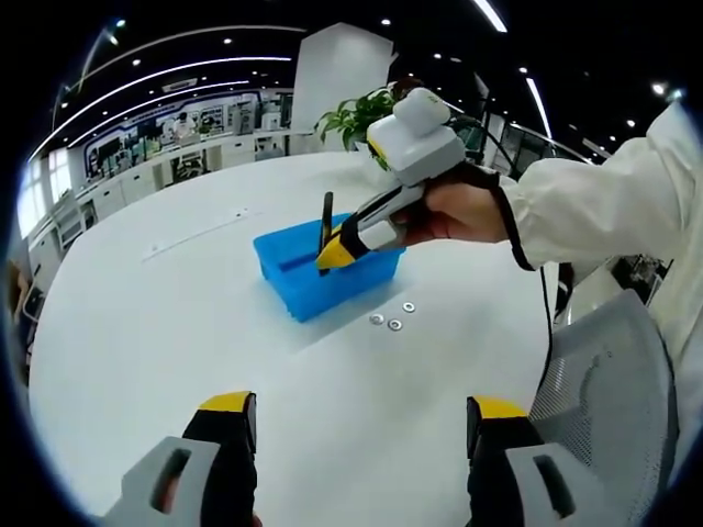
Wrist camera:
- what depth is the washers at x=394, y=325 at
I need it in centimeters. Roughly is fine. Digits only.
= 26
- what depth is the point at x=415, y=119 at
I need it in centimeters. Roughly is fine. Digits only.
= 14
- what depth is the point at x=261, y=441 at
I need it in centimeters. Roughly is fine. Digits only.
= 15
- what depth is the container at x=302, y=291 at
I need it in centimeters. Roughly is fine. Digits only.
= 22
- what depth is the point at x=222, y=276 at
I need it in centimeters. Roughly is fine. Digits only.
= 29
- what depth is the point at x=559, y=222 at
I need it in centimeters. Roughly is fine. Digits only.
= 15
